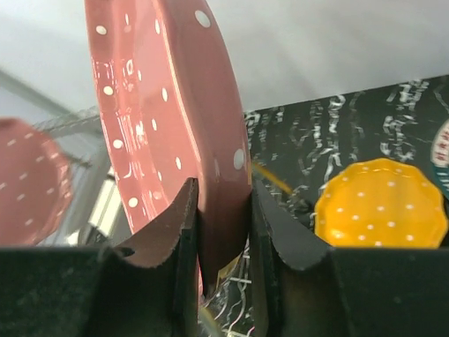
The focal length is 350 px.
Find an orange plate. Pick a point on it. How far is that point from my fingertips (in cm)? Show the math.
Where the fingertips would meet: pixel (226, 186), depth ≈ 14.9 cm
Orange plate: pixel (380, 203), depth ≈ 55.3 cm
Forward = object depth - fingertip depth = 55.3 - 14.9 = 40.4 cm
Right of the fingertips ≈ 24.4 cm
Down from the fingertips ≈ 8.0 cm
Straight-line distance = √(forward² + right² + down²) = √(40.4² + 24.4² + 8.0²) = 47.9 cm
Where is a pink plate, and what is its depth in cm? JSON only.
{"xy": [8, 186], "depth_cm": 47.6}
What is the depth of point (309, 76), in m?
0.689
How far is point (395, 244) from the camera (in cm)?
51.2
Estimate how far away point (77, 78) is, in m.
0.886
